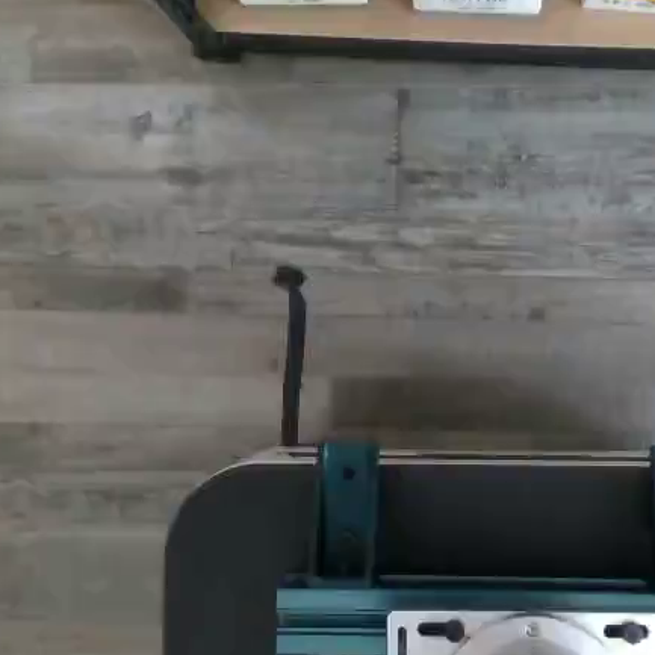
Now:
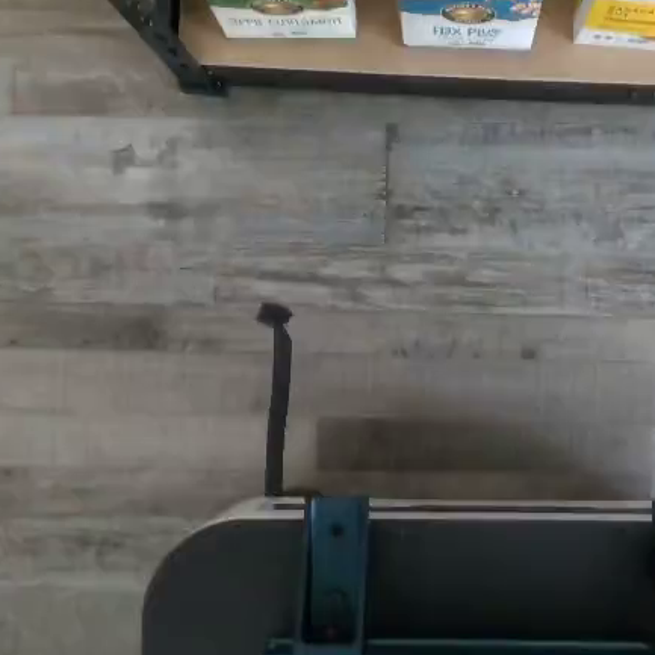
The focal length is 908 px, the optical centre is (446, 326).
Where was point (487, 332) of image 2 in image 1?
[496, 293]
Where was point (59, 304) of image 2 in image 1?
[82, 267]
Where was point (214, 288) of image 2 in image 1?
[230, 251]
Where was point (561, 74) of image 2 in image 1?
[569, 39]
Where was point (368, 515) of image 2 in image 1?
[378, 460]
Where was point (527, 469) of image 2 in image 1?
[535, 427]
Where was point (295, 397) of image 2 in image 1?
[310, 357]
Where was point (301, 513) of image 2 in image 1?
[315, 459]
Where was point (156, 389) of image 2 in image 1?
[176, 349]
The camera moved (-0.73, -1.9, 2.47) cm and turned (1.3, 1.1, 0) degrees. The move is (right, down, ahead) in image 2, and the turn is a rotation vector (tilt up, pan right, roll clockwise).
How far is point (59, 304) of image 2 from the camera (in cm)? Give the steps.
In image 1: (82, 267)
Lens distortion: small
Without the rotation = (82, 267) rotated by (-1.3, -1.1, 0) degrees = (62, 287)
Parallax in y = 287 - 304 = -17 px
Pixels from centre = 287 - 326 = -39 px
Depth = (focal length · move down - pixels from centre · move ahead) / parallax = (908 · (-1.9) - (-39) · 2.47) / (-17) = (-1725.2 - (-96.33)) / (-17) = -1628.87 / (-17) = 95.8 cm
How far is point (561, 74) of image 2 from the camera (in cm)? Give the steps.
In image 1: (569, 39)
Lens distortion: small
Without the rotation = (569, 39) rotated by (-1.3, -1.1, 0) degrees = (551, 62)
Parallax in y = 62 - 74 = -12 px
Pixels from centre = 62 - 326 = -264 px
Depth = (focal length · move down - pixels from centre · move ahead) / parallax = (908 · (-1.9) - (-264) · 2.47) / (-12) = (-1725.2 - (-652.08)) / (-12) = -1073.12 / (-12) = 89.4 cm
